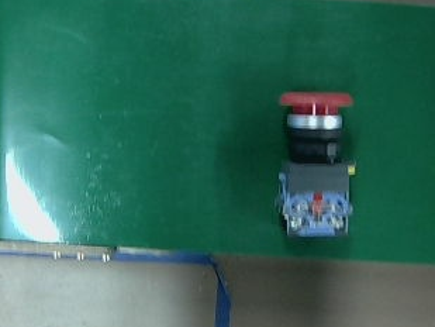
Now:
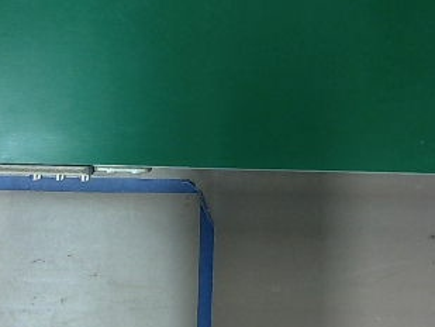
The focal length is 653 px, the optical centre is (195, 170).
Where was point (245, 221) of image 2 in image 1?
[262, 295]
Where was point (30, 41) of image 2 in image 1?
[57, 122]
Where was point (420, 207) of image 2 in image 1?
out of view
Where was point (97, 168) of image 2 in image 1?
[120, 249]
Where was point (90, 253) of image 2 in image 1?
[105, 321]
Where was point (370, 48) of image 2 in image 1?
[400, 140]
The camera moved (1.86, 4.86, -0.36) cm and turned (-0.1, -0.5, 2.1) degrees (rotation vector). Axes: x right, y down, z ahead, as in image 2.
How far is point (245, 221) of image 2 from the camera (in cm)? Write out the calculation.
Same point in image 1: (262, 295)
Lens distortion: small
Corrected for the turn = (262, 295) rotated by (0.1, 0.5, -2.1) degrees = (272, 291)
Parallax in y = 291 − 221 = 70 px
Pixels from centre = 291 − 170 = 121 px
Depth = (focal length × move down − pixels from centre × move ahead) ÷ parallax = (653 × 4.86 − 121 × (-0.36)) ÷ 70 = (3173.58 − (-43.56)) ÷ 70 = 3217.14 ÷ 70 = 46.0 cm
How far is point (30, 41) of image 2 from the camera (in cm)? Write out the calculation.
Same point in image 1: (57, 122)
Lens distortion: small
Corrected for the turn = (57, 122) rotated by (0.1, 0.5, -2.1) degrees = (61, 126)
Parallax in y = 126 − 41 = 85 px
Pixels from centre = 126 − 170 = -44 px
Depth = (focal length × move down − pixels from centre × move ahead) ÷ parallax = (653 × 4.86 − (-44) × (-0.36)) ÷ 85 = (3173.58 − 15.84) ÷ 85 = 3157.74 ÷ 85 = 37.1 cm
